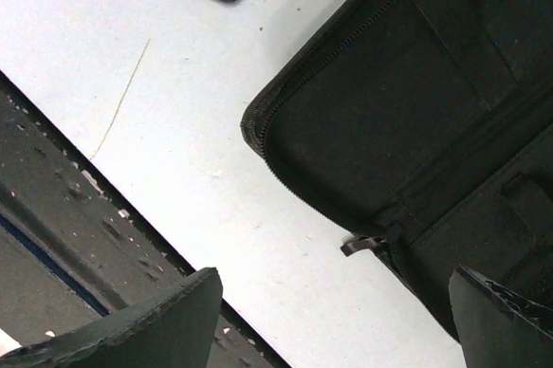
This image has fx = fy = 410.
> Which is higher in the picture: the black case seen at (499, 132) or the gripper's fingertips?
The black case seen at (499, 132)
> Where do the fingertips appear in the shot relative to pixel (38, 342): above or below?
Above
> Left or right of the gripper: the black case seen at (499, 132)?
Right
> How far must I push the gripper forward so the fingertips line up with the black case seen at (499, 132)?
0.099 metres
